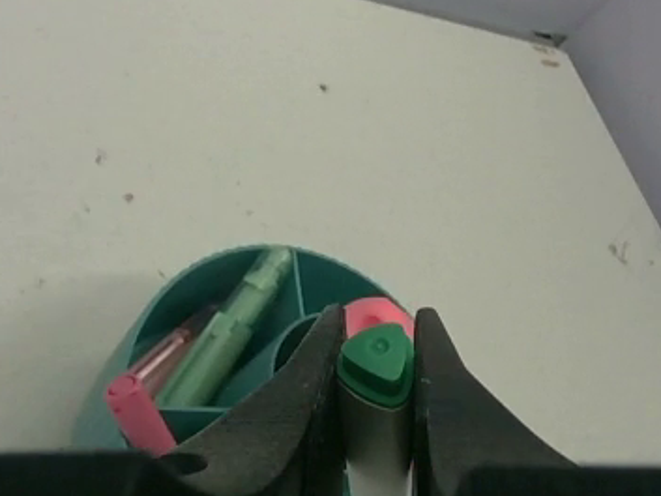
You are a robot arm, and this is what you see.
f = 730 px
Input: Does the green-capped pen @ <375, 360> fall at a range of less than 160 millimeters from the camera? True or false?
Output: true
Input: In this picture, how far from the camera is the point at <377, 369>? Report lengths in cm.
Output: around 11.8 centimeters
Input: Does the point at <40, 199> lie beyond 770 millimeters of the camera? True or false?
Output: false
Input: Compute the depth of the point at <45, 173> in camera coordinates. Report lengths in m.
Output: around 0.391 meters
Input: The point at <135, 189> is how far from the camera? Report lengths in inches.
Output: around 16.3 inches
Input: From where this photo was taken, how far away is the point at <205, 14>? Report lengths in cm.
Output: around 51.7 centimeters
